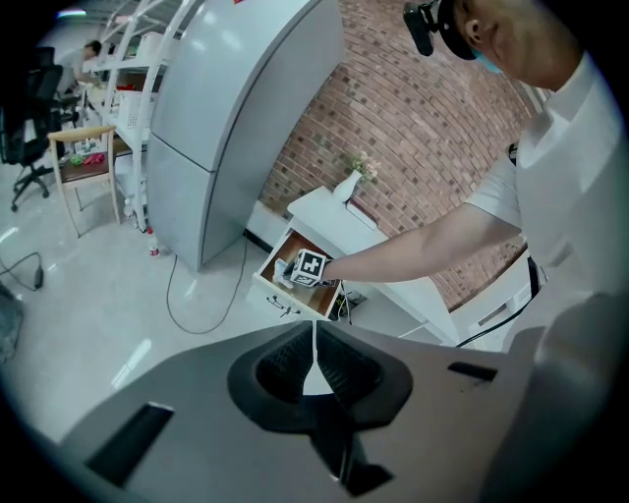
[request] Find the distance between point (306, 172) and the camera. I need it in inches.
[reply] ~41.7 in
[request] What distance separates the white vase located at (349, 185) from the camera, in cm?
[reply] ~93.6 cm
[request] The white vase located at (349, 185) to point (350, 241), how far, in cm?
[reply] ~49.8 cm
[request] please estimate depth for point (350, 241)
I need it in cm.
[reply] ~63.8 cm
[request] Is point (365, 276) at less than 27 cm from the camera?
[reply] no
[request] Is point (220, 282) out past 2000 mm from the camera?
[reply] no
